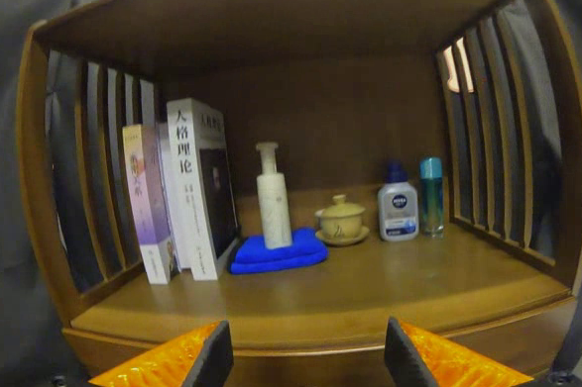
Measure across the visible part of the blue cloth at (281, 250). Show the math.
Real size ≈ 12.6 cm
Opposite edges: (232, 258), (323, 244)
Apparent size = sqrt((323 - 232)^2 + (258 - 244)^2) = 92 px
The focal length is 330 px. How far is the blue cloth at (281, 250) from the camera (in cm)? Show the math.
Depth = focal length * real size / apparent size = 330 * 12.6 / 92 = 45.2 cm
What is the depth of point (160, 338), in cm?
25.3
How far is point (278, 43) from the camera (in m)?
0.432
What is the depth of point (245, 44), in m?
0.418
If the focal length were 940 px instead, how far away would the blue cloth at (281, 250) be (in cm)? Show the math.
Depth = focal length * real size / apparent size = 940 * 12.6 / 92 = 128.7 cm
